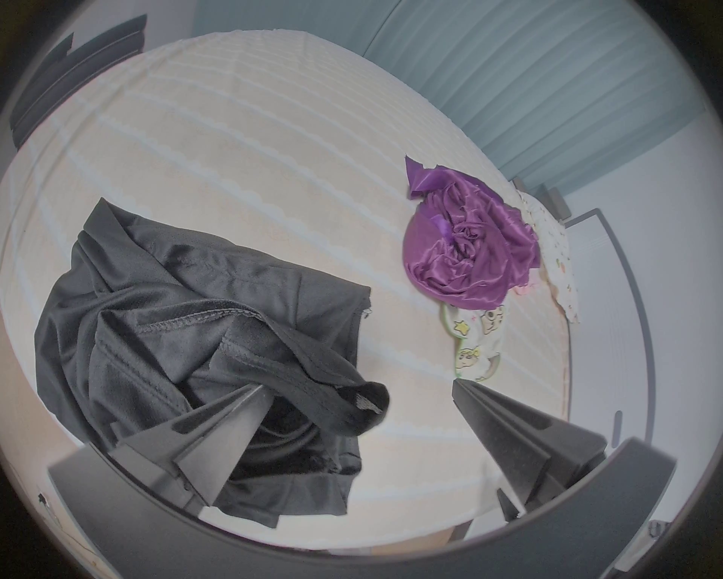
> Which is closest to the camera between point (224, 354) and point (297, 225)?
point (224, 354)
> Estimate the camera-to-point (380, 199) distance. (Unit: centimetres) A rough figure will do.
27
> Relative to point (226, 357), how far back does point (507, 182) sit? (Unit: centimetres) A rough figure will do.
75
